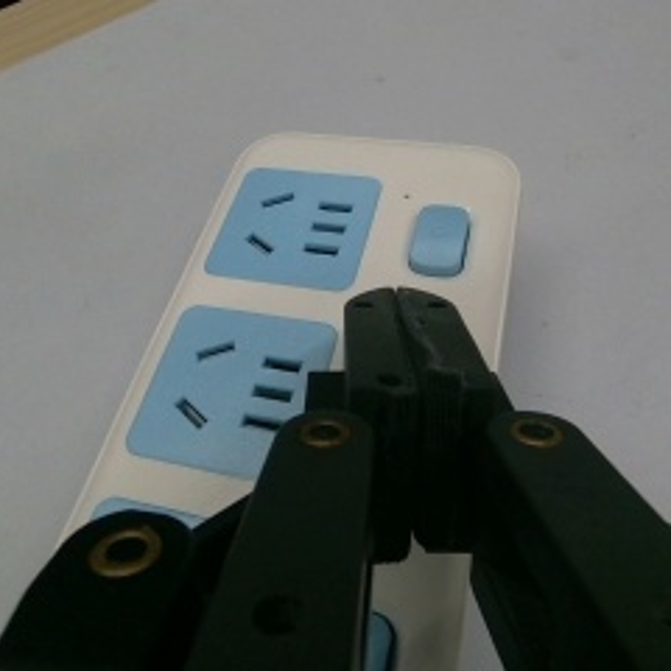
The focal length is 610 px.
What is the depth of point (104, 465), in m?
0.111
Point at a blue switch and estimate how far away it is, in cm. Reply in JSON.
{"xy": [445, 222], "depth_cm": 13.0}
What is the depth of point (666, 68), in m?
0.193
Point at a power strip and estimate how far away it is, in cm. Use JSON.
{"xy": [350, 216], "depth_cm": 13.6}
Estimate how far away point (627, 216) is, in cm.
16.4
